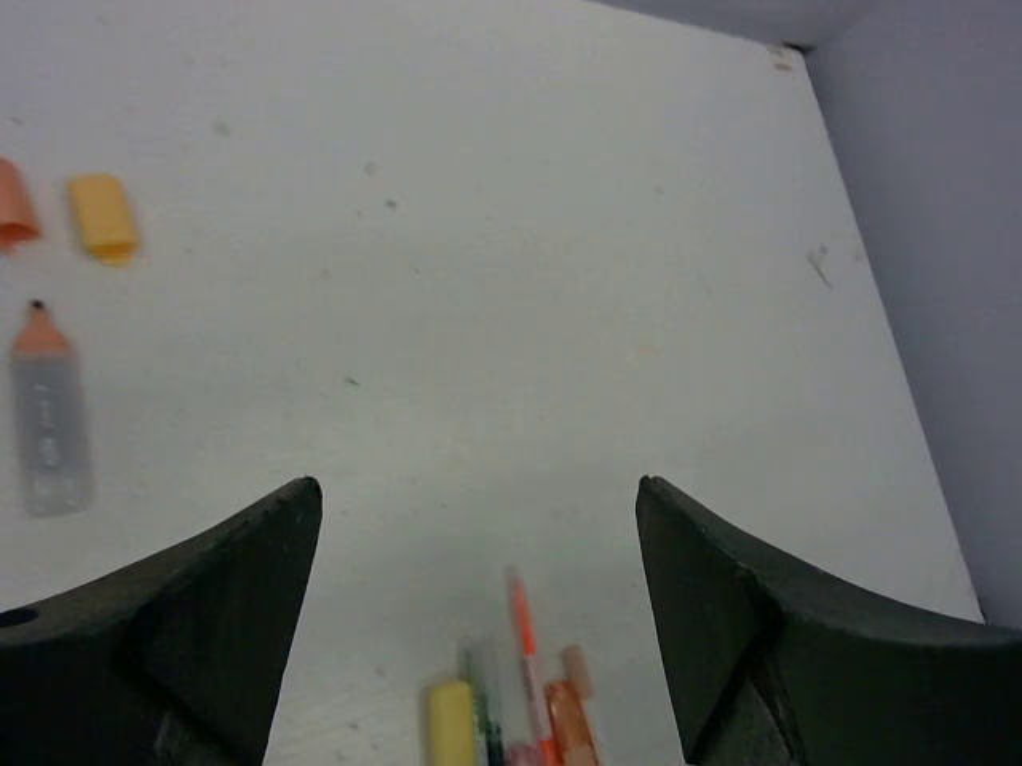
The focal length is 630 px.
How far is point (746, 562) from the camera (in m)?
0.093
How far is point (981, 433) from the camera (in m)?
0.648
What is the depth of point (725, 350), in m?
0.533
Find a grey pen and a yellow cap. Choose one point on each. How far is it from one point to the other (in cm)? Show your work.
Grey pen: pixel (50, 428), depth ≈ 29.5 cm
Yellow cap: pixel (106, 216), depth ≈ 31.4 cm
Offset in the image plane ≈ 10.8 cm
Depth offset = 31.4 − 29.5 = 1.9 cm
Straight-line distance = √(offset in the image plane² + depth offset²) = √(10.8² + 1.9²) = 11.0 cm
